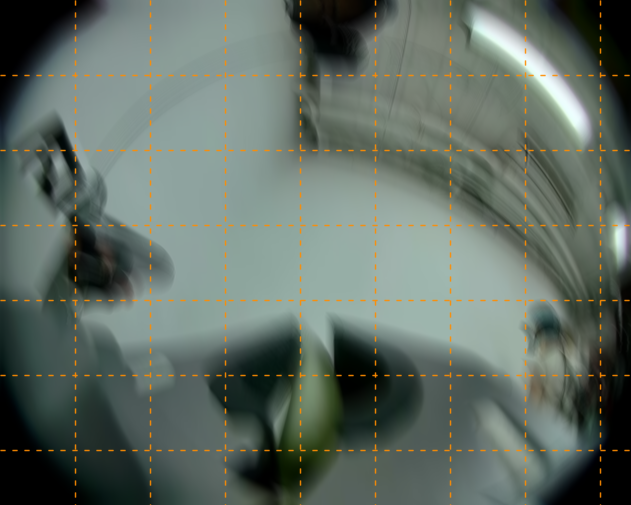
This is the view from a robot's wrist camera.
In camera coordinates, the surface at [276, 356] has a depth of 7.7cm.
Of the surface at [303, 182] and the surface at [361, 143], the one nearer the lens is the surface at [303, 182].
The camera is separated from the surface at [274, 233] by 90.9cm.
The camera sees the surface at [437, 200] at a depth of 108.8cm.
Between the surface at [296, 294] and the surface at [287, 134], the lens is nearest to the surface at [296, 294].
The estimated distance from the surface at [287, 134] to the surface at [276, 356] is 150.6cm.
